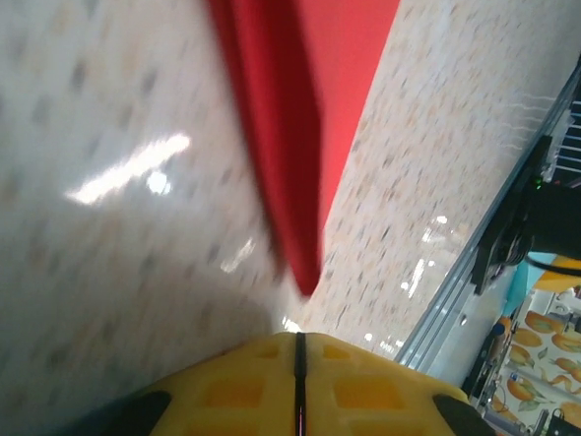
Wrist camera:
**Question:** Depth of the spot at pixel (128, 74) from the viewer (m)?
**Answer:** Depth: 0.046m.

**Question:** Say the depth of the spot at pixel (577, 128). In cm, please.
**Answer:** Estimated at 55.7cm.

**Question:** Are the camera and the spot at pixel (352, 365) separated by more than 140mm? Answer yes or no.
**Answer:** no

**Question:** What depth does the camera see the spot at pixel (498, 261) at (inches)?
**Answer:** 12.8in.

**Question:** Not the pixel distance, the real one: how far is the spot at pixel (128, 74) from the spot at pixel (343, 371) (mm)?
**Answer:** Approximately 59mm.

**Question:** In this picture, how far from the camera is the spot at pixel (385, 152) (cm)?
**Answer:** Around 11.0cm.

